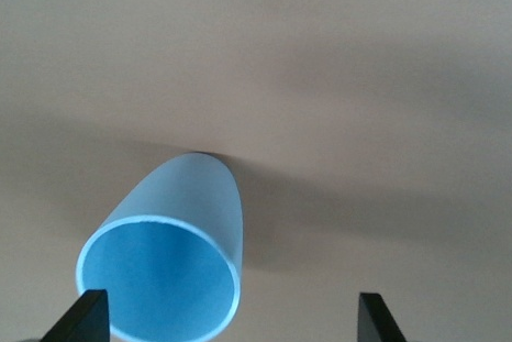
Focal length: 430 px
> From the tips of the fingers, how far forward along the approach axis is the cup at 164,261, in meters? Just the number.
0.096
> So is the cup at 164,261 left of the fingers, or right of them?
left
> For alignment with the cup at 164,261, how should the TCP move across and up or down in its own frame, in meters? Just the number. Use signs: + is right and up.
[-0.050, -0.022]
